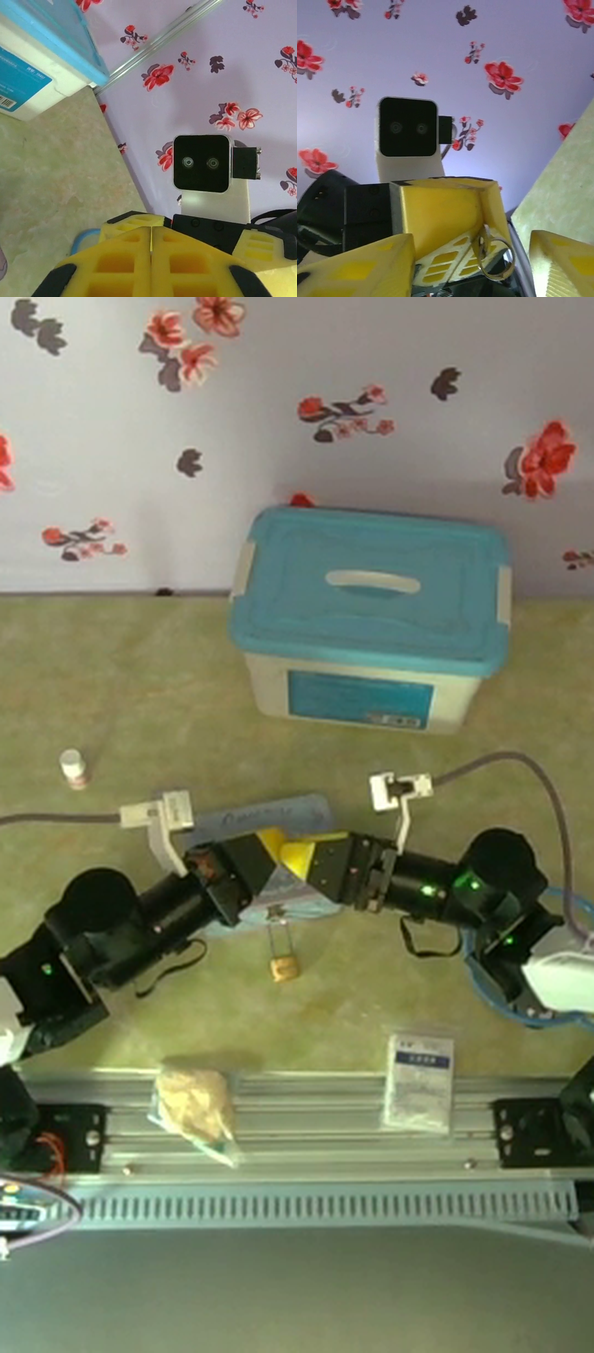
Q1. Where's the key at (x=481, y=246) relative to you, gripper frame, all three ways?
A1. 0.4 cm to the right, 0.1 cm down, 0.1 cm back

